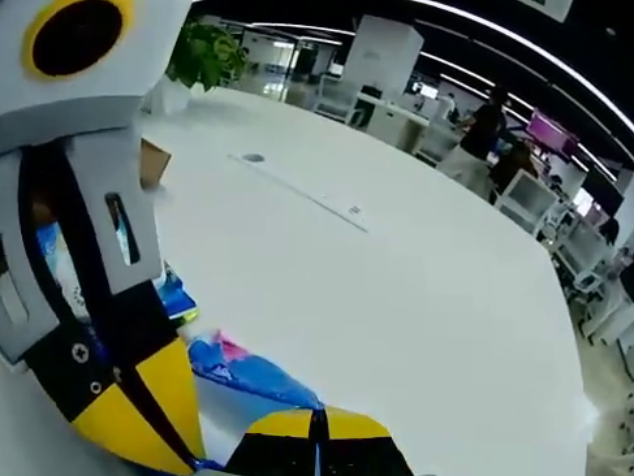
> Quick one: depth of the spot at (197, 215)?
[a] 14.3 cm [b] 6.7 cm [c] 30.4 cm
[c]
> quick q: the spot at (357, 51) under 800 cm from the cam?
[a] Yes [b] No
[a]
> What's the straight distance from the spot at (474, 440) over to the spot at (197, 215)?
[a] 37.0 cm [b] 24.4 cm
[a]
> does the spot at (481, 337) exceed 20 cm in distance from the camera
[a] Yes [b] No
[a]
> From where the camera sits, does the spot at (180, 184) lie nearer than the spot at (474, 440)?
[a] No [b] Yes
[a]
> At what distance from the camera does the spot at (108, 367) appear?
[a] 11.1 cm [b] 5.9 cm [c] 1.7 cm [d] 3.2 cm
[b]
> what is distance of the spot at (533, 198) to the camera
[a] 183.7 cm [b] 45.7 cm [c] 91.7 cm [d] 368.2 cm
[a]
